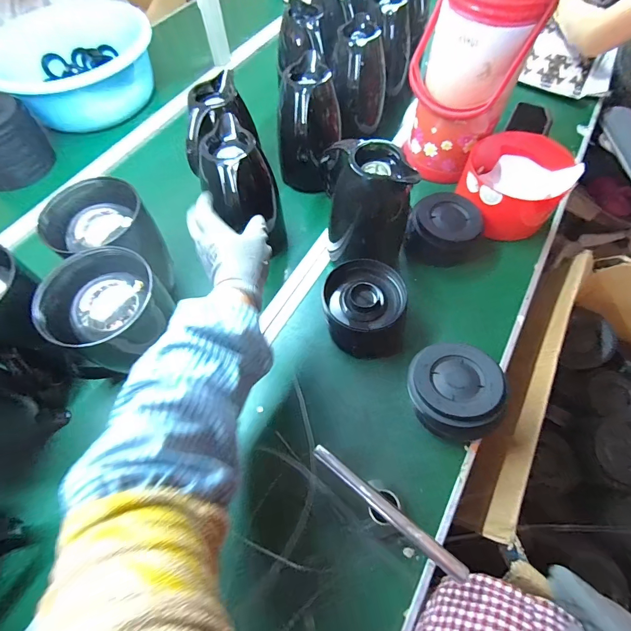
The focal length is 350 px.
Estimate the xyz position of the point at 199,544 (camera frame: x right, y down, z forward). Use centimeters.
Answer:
(-7.9, 15.7, 24.1)

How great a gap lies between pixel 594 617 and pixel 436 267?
1.570 ft

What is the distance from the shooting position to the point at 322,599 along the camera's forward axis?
1.374ft

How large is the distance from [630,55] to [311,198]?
93.0 cm

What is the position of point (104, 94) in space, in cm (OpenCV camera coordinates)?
(-51.0, -53.5, 85.3)

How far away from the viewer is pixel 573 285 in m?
0.65

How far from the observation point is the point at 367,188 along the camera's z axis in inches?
19.17

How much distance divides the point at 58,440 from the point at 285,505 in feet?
1.13

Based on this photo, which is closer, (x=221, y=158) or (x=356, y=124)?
(x=221, y=158)

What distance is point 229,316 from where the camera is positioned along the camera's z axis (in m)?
0.34

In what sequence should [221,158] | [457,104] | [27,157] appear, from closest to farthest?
[221,158] < [457,104] < [27,157]

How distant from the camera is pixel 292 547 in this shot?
17.52 inches

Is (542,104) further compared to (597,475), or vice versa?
(542,104)

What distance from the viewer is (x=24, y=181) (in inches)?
31.57

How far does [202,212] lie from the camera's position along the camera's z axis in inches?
16.73

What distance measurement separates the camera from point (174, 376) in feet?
1.01

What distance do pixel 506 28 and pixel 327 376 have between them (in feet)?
1.82

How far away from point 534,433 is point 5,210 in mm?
1247

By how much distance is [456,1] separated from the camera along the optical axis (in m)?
0.51

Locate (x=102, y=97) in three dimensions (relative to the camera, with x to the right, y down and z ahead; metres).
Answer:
(-0.515, -0.527, 0.854)

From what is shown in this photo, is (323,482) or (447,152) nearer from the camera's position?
(323,482)

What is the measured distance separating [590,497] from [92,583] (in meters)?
0.79

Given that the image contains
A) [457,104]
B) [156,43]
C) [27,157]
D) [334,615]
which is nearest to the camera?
[334,615]
